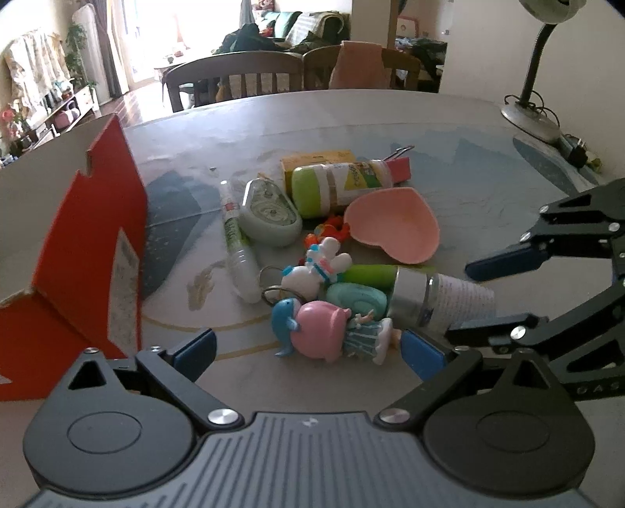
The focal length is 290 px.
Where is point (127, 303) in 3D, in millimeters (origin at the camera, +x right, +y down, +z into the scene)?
(-125, 30, 170)

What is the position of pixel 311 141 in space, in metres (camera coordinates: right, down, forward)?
(0.002, -0.151, 0.353)

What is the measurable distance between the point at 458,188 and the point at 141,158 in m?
0.415

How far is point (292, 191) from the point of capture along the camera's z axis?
239mm

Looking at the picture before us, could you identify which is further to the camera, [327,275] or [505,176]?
[505,176]

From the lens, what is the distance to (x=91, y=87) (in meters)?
2.695

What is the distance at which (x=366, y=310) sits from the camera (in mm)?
173

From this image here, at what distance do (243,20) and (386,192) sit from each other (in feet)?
15.537

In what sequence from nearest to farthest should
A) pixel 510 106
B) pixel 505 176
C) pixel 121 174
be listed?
pixel 121 174, pixel 505 176, pixel 510 106

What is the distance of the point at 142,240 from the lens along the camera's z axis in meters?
0.236

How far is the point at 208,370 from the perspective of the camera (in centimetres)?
16.8

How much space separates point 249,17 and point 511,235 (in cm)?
479.3

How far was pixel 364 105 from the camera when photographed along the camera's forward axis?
0.449 metres

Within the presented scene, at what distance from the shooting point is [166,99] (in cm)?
269.3

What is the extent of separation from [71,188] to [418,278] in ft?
0.689

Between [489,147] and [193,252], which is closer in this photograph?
[193,252]

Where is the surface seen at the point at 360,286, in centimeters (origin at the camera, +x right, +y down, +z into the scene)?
(3.3, 1.7, 18.8)

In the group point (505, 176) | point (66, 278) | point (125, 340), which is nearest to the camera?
point (66, 278)

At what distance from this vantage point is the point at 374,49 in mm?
807

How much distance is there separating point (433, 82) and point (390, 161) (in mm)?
3393

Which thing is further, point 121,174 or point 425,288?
point 121,174

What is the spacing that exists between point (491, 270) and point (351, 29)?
208.4 cm

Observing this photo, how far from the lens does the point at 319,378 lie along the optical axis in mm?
167
